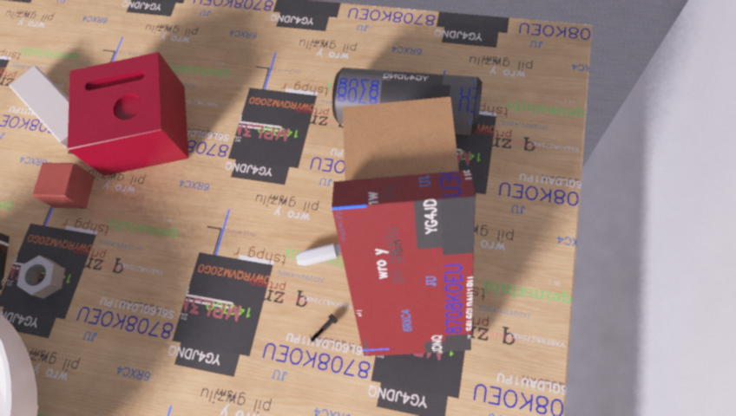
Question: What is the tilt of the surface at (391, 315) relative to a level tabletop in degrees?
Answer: 64°

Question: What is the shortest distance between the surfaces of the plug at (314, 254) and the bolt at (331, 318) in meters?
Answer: 0.05m

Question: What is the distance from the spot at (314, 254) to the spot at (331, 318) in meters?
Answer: 0.06m

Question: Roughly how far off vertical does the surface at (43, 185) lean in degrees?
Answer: 90°

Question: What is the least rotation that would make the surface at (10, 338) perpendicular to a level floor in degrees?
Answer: 5°

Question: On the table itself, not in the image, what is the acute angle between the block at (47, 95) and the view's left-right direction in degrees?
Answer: 44°

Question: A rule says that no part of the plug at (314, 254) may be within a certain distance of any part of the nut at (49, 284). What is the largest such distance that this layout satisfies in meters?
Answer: 0.22m

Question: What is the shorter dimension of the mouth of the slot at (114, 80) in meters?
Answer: 0.01m

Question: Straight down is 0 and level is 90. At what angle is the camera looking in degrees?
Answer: 21°

